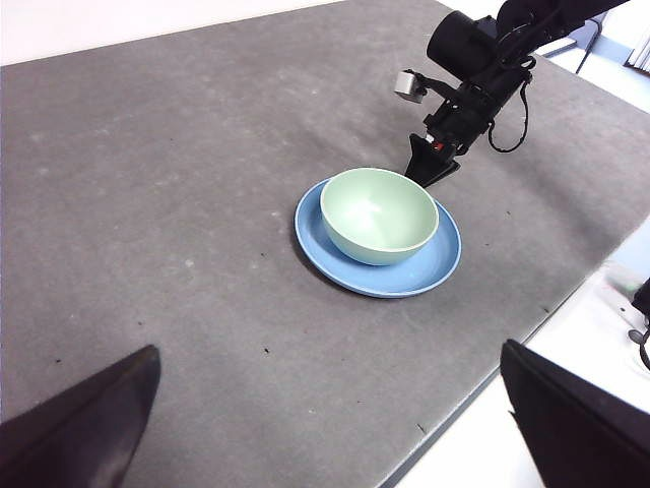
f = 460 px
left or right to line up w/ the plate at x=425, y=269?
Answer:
right
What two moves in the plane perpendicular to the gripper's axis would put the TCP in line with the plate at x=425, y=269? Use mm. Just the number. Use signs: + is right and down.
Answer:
[105, 142]
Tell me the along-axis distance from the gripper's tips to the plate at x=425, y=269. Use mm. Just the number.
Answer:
381
